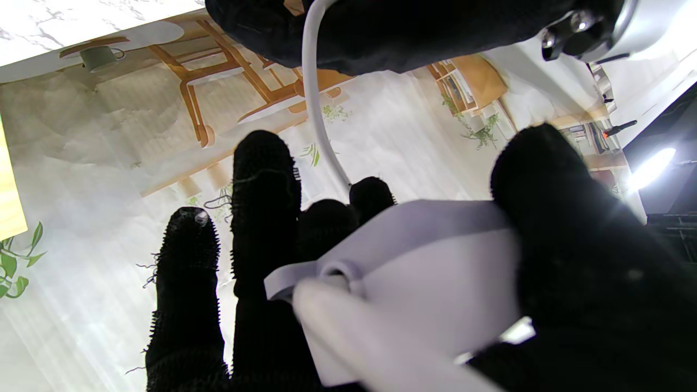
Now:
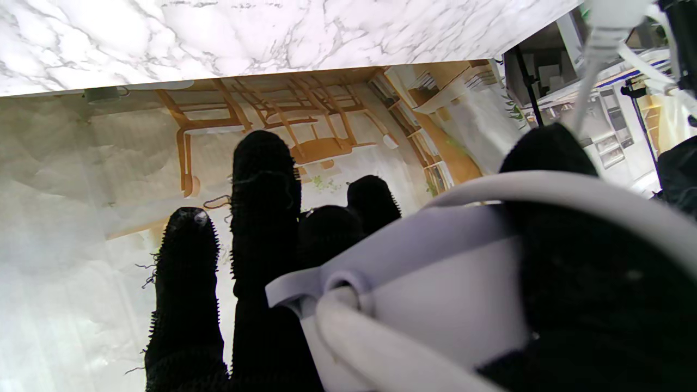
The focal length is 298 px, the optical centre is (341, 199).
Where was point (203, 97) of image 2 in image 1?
[197, 45]
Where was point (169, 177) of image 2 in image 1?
[183, 130]
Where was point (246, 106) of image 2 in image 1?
[241, 47]
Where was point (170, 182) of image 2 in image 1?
[185, 135]
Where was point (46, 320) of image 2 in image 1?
[111, 272]
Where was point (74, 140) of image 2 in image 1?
[87, 110]
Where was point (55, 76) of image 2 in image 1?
[48, 32]
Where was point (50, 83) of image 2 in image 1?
[46, 41]
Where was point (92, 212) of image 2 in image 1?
[123, 173]
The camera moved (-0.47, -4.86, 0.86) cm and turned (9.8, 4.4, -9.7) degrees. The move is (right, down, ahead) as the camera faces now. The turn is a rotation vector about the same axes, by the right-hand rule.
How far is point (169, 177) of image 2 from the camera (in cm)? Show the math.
In image 1: (183, 130)
Lens distortion: small
Without the rotation = (183, 130) rotated by (-9.8, -4.4, 9.7) degrees = (168, 153)
Shift in y = 153 − 177 = -24 px
Pixels from centre = 153 − 199 = -46 px
Depth = (focal length × move down − pixels from centre × move ahead) ÷ shift = (298 × (-4.86) − (-46) × 0.86) ÷ (-24) = (-1448.28 − (-39.56)) ÷ (-24) = -1408.72 ÷ (-24) = 58.7 cm
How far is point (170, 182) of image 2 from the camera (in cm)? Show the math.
In image 1: (185, 135)
Lens distortion: small
Without the rotation = (185, 135) rotated by (-9.8, -4.4, 9.7) degrees = (169, 158)
Shift in y = 158 − 182 = -24 px
Pixels from centre = 158 − 199 = -41 px
Depth = (focal length × move down − pixels from centre × move ahead) ÷ shift = (298 × (-4.86) − (-41) × 0.86) ÷ (-24) = (-1448.28 − (-35.26)) ÷ (-24) = -1413.02 ÷ (-24) = 58.9 cm
